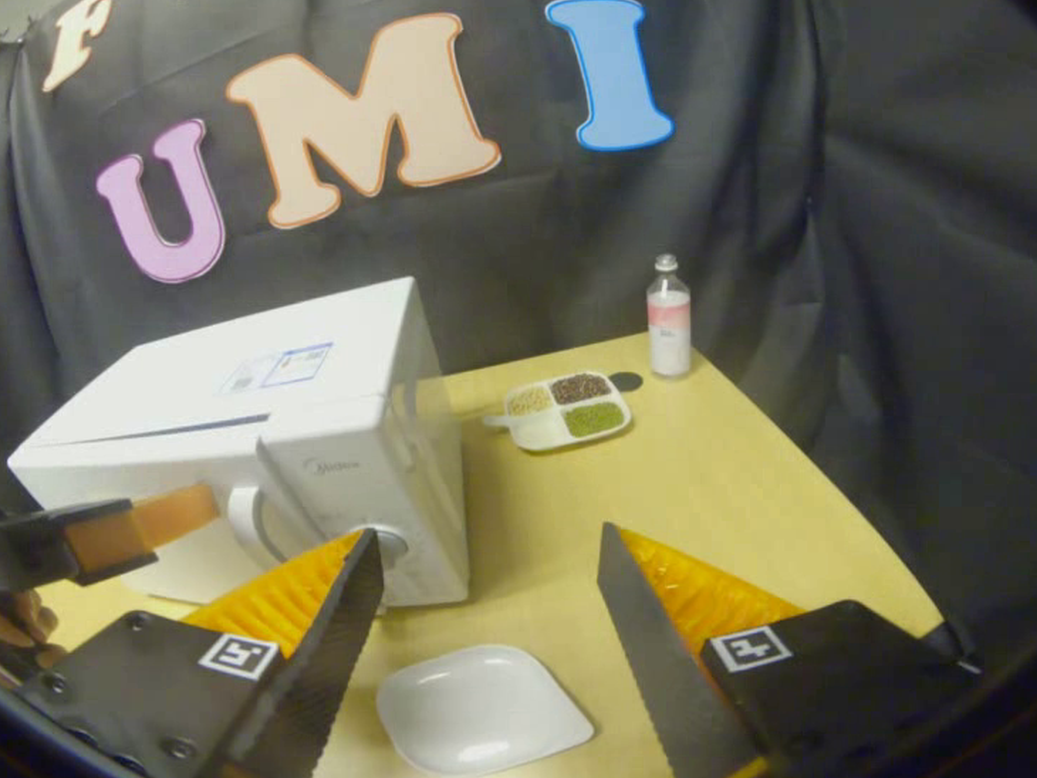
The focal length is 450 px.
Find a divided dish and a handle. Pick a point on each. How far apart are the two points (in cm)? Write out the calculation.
Divided dish: at (566, 411), depth ≈ 57.8 cm
Handle: at (245, 524), depth ≈ 23.6 cm
Gap in the image plane ≈ 25.7 cm
Depth gap = 57.8 − 23.6 = 34.2 cm
Total distance = √(gap in the image plane² + depth gap²) = √(25.7² + 34.2²) = 42.8 cm
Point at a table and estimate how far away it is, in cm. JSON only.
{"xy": [710, 494], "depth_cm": 39.5}
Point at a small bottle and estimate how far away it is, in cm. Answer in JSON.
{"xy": [671, 318], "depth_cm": 54.3}
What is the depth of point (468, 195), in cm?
61.4
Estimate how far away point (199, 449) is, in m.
0.243
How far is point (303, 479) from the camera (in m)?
0.254
